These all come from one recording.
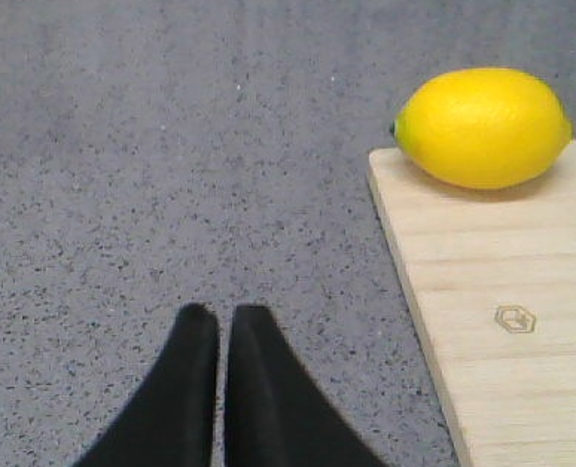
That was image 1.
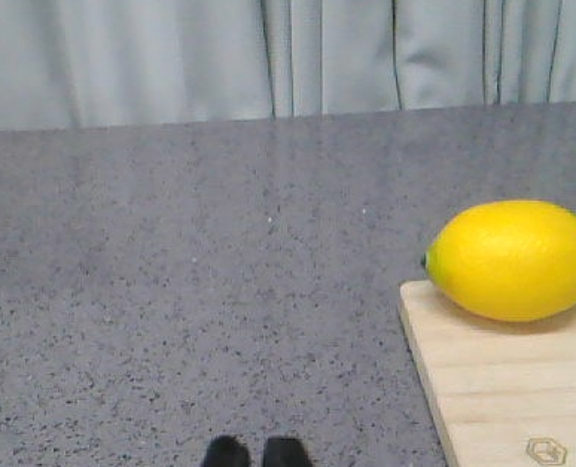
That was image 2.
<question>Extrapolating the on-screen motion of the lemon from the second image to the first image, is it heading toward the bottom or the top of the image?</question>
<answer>the top</answer>
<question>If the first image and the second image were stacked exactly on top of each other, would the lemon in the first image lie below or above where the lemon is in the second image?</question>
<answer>above</answer>
